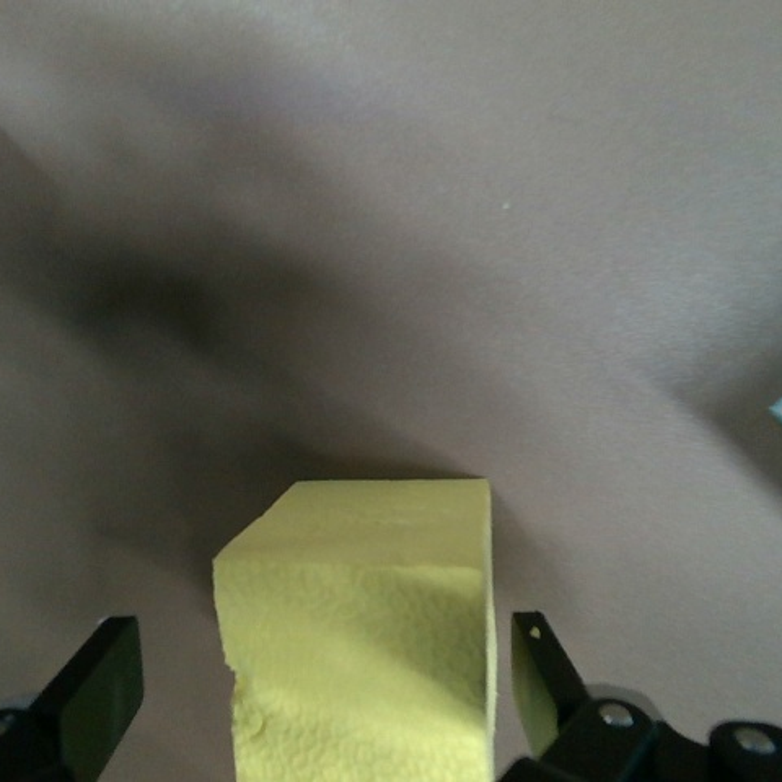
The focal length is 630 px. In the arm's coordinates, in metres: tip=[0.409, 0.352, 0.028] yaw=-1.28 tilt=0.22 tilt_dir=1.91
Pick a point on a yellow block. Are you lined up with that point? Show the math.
Yellow block: at (362, 629)
Spot straight below the gripper: (327, 622)
Offset right in the picture ≈ 0.017 m
Offset up in the picture ≈ 0.019 m
Picture right, in the arm's axes = (cos(yaw), sin(yaw)) = (cos(-1.28), sin(-1.28)) = (0.287, -0.958)
Picture up, in the arm's axes = (-sin(yaw), cos(yaw)) = (0.958, 0.287)
Move = offset right × picture right + offset up × picture up = 0.017 × (0.287, -0.958) + 0.019 × (0.958, 0.287) = (0.023, -0.011) m
Target = tip + move = (0.409, 0.352) + (0.023, -0.011) = (0.432, 0.341) m
Length of the move = √(0.023² + (-0.011)²) = 0.025 m
Lined up (within 0.02 m)? 0.025 ≥ 0.02, so no
